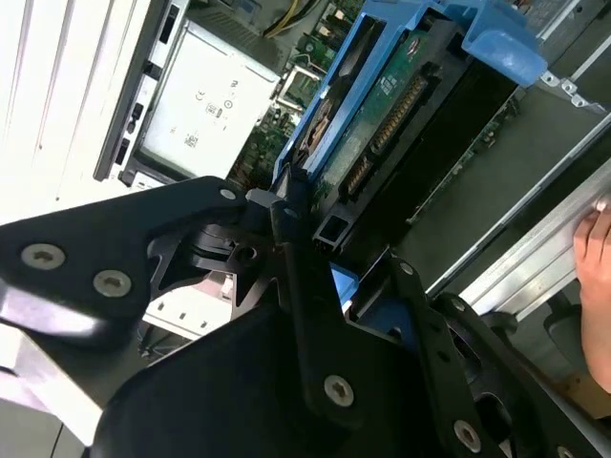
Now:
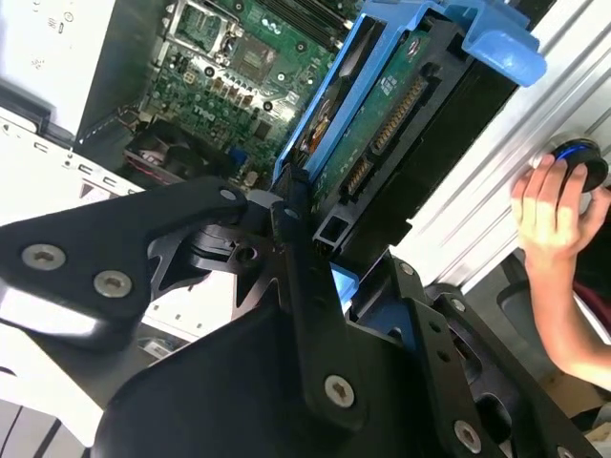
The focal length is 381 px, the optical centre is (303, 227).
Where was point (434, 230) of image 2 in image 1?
[497, 264]
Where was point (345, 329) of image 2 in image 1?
on the gripper
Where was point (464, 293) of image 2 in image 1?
[519, 320]
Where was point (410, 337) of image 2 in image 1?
on the gripper
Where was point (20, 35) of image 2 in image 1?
[181, 119]
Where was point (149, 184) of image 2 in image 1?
hidden
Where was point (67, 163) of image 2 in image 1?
hidden
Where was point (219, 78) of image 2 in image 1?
hidden
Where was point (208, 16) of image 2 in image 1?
[313, 79]
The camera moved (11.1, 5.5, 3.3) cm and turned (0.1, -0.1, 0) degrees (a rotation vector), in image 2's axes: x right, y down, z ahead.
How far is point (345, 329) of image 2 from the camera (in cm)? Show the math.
Match in image 1: it moves with the camera, so can't triangulate
Depth: about 7.8 cm
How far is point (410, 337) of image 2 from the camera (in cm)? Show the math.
Match in image 1: it moves with the camera, so can't triangulate
Depth: about 9.1 cm
